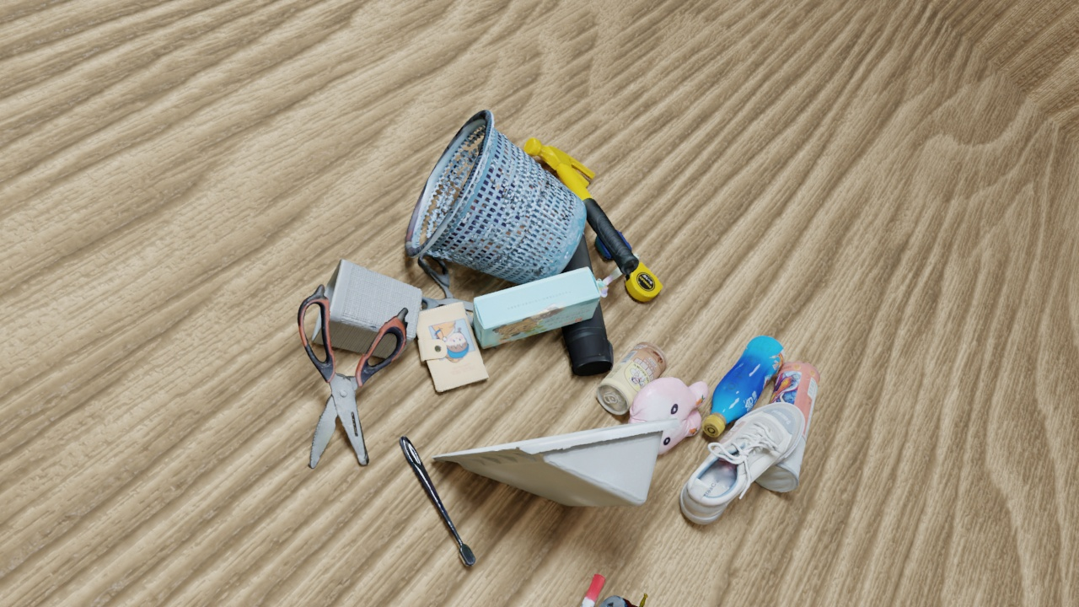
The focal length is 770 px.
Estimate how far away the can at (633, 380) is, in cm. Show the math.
Opposite edges: (658, 347), (603, 408)
Real size across the line of sight ≈ 12.2 cm
Apparent size = √((658 − 603)² + (408 − 347)²) = 82 px
Depth = focal length × real size / apparent size = 770 × 12.2 / 82 = 114.6 cm
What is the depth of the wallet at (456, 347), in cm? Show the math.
Opposite edges: (433, 307), (461, 386)
Real size across the line of sight ≈ 11.4 cm
Apparent size = √((461 − 433)² + (386 − 307)²) = 84 px
Depth = focal length × real size / apparent size = 770 × 11.4 / 84 = 104.5 cm
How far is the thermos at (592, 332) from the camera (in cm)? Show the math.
Opposite edges: (578, 244), (608, 371)
Real size across the line of sight ≈ 19.9 cm
Apparent size = √((608 − 578)² + (371 − 244)²) = 130 px
Depth = focal length × real size / apparent size = 770 × 19.9 / 130 = 117.9 cm
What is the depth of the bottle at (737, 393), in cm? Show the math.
Opposite edges: (777, 340), (705, 437)
Real size across the line of sight ≈ 19.3 cm
Apparent size = √((777 − 705)² + (437 − 340)²) = 121 px
Depth = focal length × real size / apparent size = 770 × 19.3 / 121 = 122.8 cm
